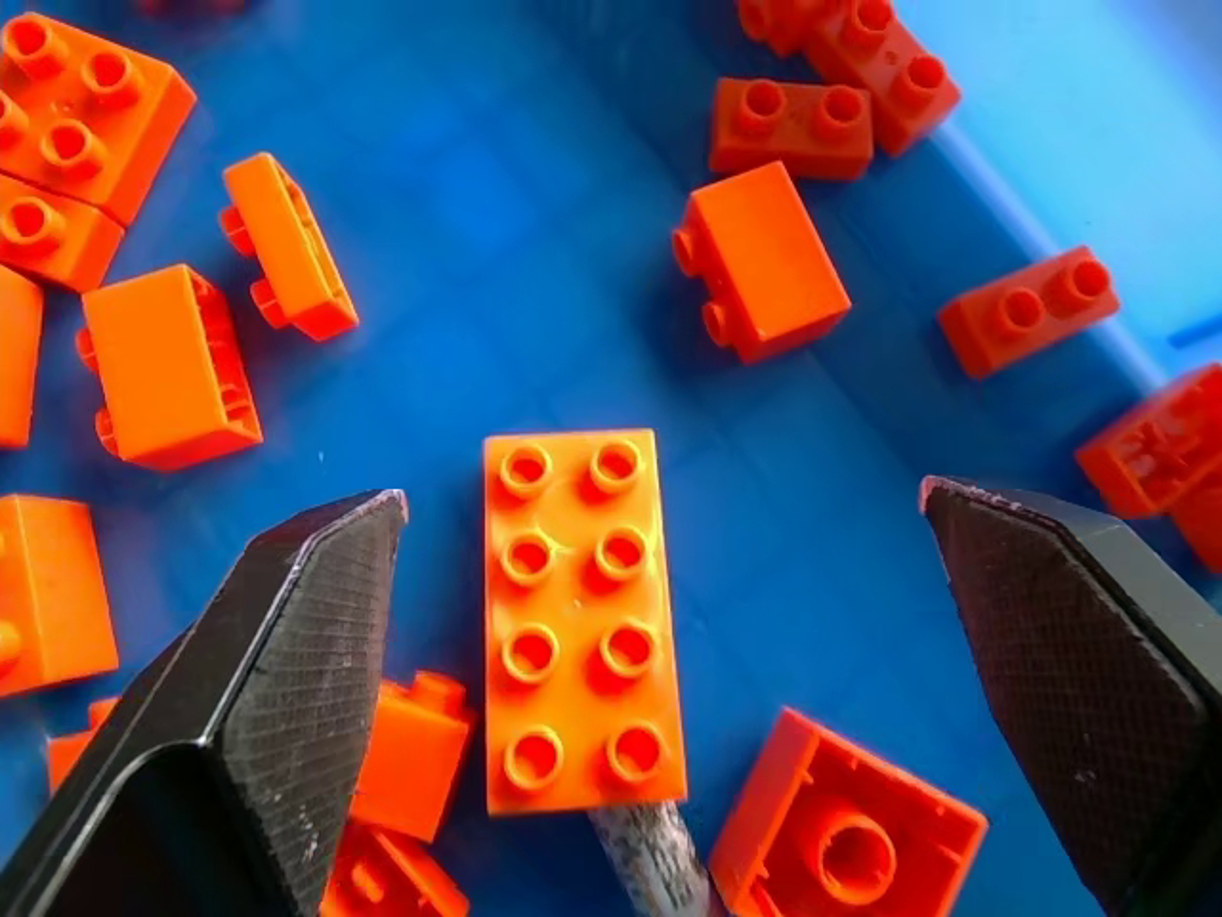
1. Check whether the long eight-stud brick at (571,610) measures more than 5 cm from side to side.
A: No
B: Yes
A
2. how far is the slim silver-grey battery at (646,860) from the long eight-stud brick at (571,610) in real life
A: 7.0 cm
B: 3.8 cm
B
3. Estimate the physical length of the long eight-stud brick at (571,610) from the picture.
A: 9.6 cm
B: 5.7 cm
B
